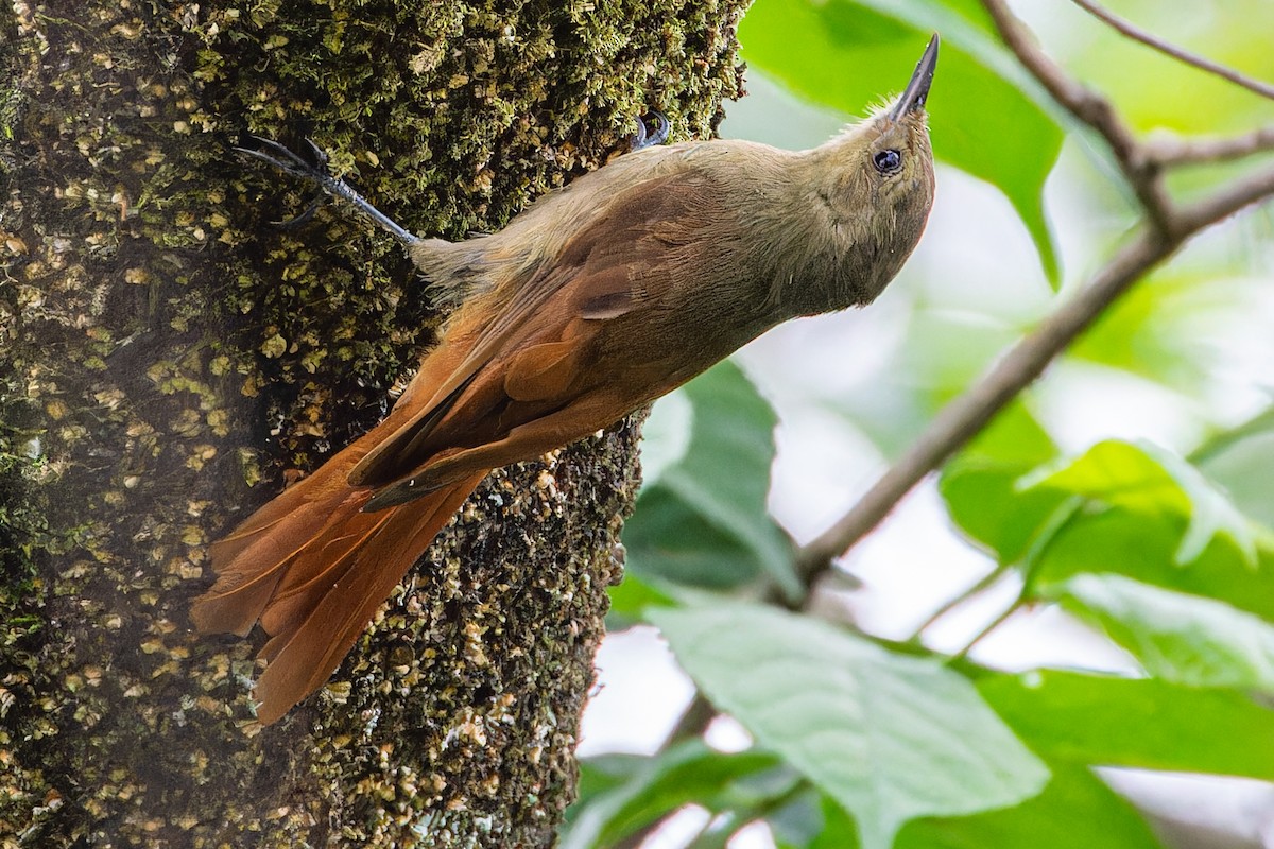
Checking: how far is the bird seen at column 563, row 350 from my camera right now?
~37.4 centimetres

